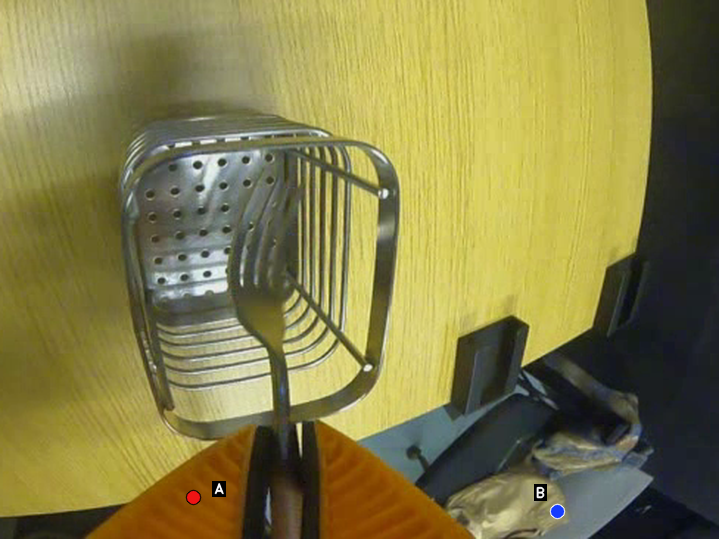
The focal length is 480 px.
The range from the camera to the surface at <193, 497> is 0.098 metres.
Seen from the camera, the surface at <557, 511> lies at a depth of 1.034 metres.
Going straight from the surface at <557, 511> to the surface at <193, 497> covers 1.307 metres.
